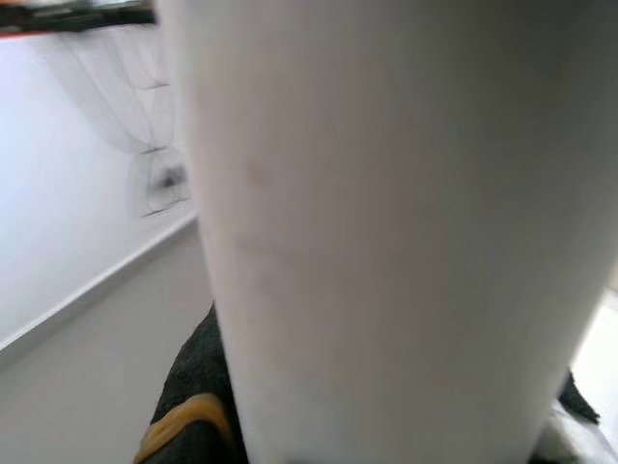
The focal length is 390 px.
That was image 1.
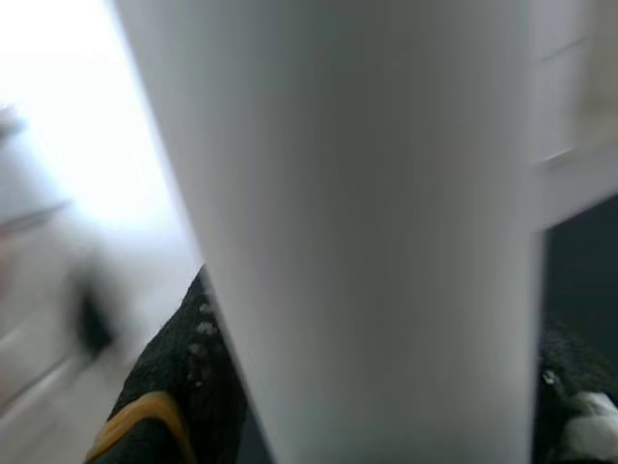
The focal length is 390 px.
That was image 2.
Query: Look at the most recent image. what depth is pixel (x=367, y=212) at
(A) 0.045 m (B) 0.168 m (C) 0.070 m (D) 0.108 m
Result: (A) 0.045 m
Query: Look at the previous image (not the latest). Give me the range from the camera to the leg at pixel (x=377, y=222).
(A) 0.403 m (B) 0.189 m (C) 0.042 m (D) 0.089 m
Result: (C) 0.042 m
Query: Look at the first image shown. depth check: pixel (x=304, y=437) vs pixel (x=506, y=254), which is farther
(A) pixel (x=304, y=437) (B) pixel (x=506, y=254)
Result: (A) pixel (x=304, y=437)
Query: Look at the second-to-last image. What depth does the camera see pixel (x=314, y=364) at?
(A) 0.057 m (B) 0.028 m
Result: (A) 0.057 m
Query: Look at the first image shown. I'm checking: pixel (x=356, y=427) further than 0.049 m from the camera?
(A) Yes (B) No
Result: (A) Yes
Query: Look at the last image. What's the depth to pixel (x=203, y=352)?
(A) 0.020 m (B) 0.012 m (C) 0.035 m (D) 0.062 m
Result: (D) 0.062 m
